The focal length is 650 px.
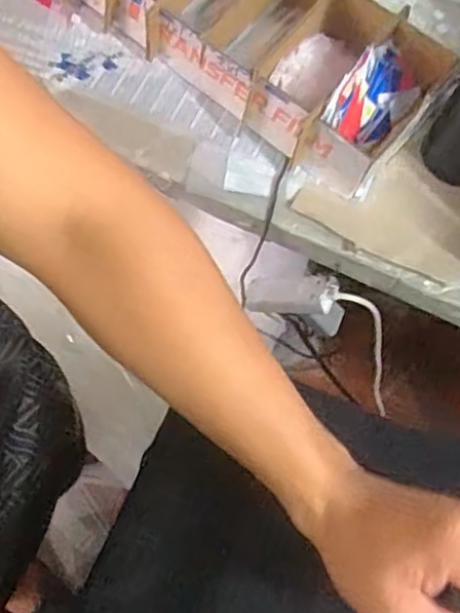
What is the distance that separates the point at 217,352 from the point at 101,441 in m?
0.81

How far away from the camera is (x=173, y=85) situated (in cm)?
71.8

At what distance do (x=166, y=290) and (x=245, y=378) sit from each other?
68mm

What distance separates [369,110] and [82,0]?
1.194 feet

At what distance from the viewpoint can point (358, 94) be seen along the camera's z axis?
66.5 centimetres

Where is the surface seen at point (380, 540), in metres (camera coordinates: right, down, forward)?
(0.077, 0.122, 0.350)

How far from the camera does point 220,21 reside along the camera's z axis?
2.447 ft

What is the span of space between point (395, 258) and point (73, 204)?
1.420 ft

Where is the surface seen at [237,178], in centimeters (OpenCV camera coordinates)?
(0.6, -13.6, 69.0)

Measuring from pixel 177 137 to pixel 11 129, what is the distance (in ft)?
1.44

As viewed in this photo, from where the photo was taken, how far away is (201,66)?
67.8cm

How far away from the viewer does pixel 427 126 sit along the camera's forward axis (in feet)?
2.33

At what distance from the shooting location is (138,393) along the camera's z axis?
1.10 m

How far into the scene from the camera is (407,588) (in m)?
0.34

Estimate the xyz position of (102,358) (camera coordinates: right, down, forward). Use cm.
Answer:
(-22.1, 8.8, 109.1)

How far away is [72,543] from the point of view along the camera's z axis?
1.27 m

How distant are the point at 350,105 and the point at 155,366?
0.41 m

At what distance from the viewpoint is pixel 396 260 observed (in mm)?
670
